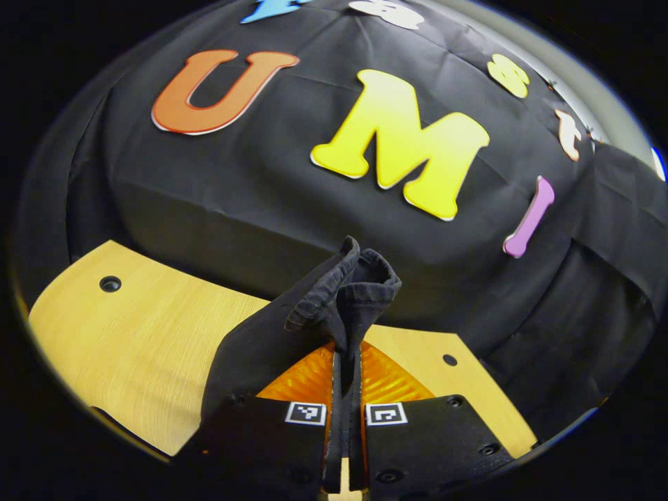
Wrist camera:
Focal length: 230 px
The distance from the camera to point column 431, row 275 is 51.6 cm.
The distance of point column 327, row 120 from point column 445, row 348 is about 71.1 cm.
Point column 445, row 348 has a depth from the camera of 51.9 cm.
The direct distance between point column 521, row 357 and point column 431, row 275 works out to 59.5 cm.
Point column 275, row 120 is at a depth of 36.0 cm.
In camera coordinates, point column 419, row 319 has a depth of 57.3 cm.
